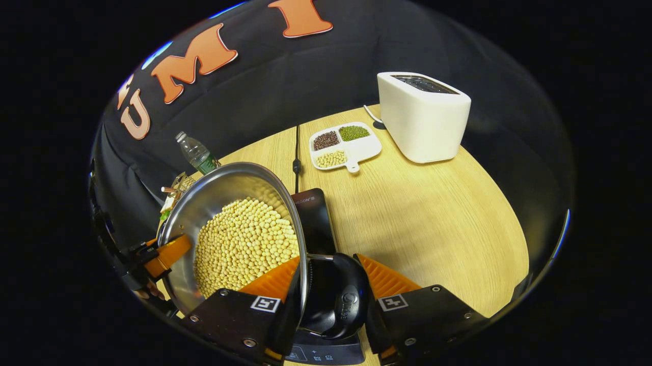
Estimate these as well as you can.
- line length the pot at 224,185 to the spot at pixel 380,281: 227 millimetres
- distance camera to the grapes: not in frame
